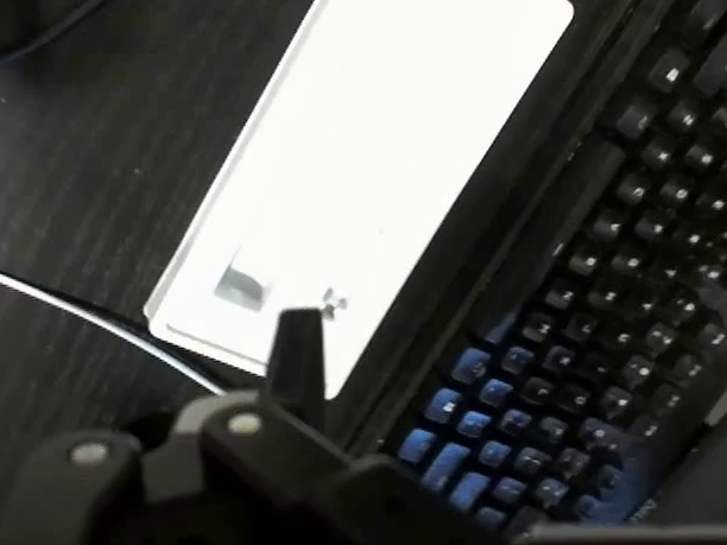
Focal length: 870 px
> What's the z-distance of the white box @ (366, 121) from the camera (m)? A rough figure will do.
0.37 m.
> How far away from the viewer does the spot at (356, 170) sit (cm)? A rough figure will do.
38 cm.
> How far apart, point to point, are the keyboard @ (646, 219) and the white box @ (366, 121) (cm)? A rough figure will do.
13 cm.
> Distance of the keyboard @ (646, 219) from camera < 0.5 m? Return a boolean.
True
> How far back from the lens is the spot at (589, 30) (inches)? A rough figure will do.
15 in.
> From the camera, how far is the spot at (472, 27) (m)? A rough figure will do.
0.36 m.
